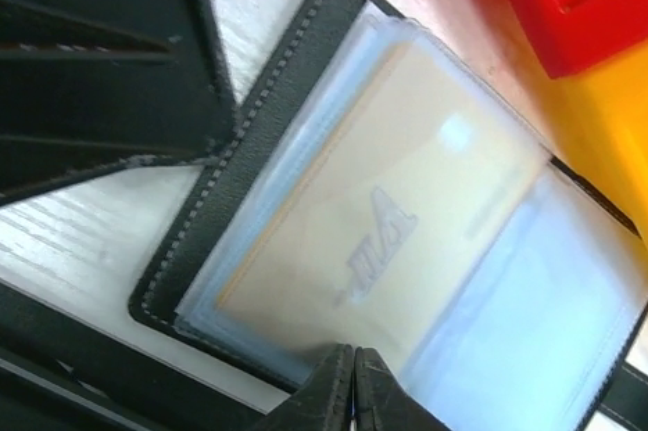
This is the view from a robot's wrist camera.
### What depth would a depth sensor at the camera report for the black card holder @ [333, 4]? (Unit: millimeters)
143

### Sideways move to line up with the black card holder @ [333, 4], please. (Unit: millimeters) Use signs: + is left.
5

